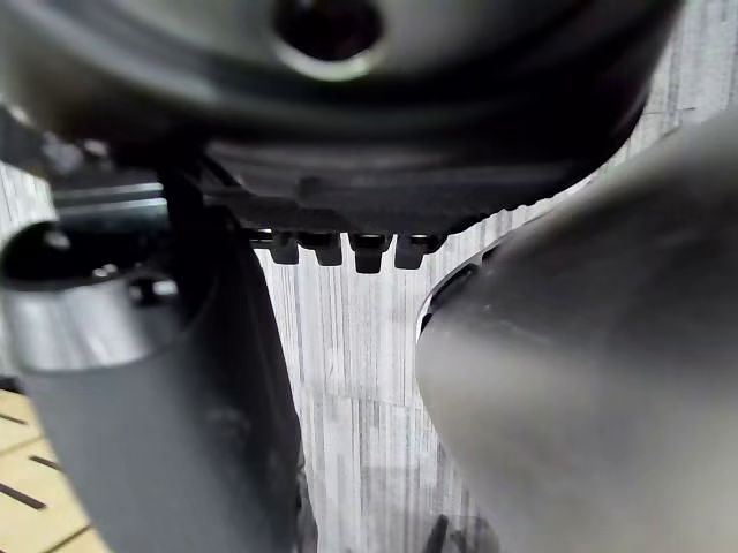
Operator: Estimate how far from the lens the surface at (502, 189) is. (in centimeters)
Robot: 6.5
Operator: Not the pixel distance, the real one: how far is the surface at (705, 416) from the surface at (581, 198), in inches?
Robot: 3.0
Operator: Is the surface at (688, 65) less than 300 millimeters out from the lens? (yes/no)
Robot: No.
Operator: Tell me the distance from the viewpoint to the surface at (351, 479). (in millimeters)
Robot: 892
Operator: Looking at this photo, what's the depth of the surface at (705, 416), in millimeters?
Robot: 77
